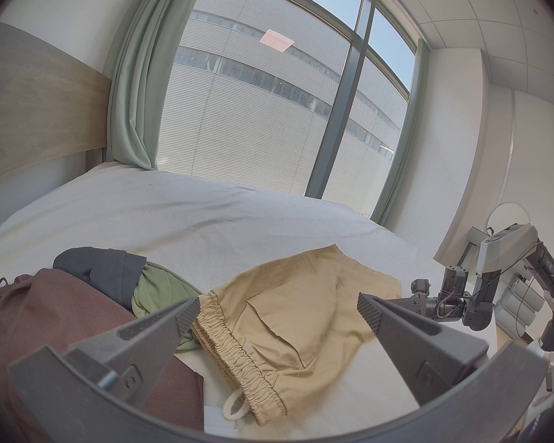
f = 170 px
**How far from the camera would you say the surface at (x=295, y=93) is? Use centimetres.**
108.2 centimetres

**If I'm looking through this camera, how far away is the surface at (x=377, y=301)? Use centimetres.**
7.8 centimetres

**From where this photo was taken, how far away is the surface at (x=415, y=211)? Use centimetres.**
153.2 centimetres

**Need the camera-distance difference: the surface at (x=287, y=100) minus the surface at (x=206, y=78). Use centimetres.**
28.8 centimetres

**Where along the depth axis is the surface at (x=141, y=290), counting from the camera? Use centimetres.**
17.6 centimetres

**Work out how far the surface at (x=365, y=347) is from the camera's viewpoint. Use centimetres.**
23.6 centimetres

